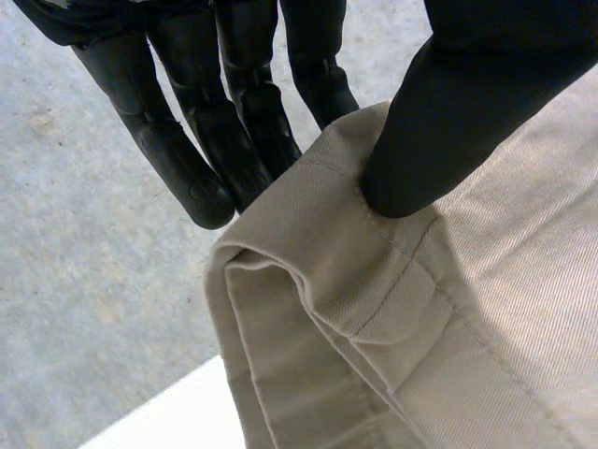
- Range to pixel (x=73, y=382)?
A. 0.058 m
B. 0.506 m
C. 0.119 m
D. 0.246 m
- B
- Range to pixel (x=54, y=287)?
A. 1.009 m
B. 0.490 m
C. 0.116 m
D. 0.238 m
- B
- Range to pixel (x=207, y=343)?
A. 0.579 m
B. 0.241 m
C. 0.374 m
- A
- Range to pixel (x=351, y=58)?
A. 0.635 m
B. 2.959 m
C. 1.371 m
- A
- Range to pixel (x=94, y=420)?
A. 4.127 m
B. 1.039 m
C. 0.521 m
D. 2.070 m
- C
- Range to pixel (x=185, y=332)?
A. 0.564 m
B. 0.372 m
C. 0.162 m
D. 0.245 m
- A
